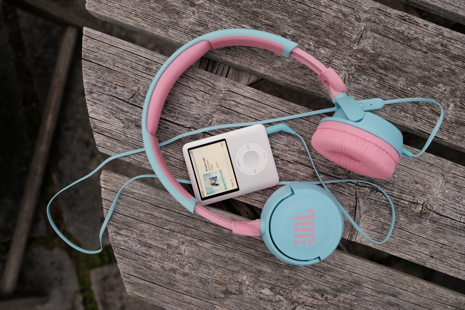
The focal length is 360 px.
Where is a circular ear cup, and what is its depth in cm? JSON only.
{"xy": [355, 149], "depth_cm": 24.5}
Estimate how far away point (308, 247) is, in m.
0.278
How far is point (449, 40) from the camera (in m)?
0.302
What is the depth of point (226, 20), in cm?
30.1
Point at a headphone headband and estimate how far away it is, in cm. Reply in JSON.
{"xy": [179, 68], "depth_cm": 28.1}
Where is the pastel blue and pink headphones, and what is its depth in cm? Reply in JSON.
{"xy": [293, 204], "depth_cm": 27.7}
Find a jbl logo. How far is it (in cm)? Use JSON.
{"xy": [305, 229], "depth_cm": 27.7}
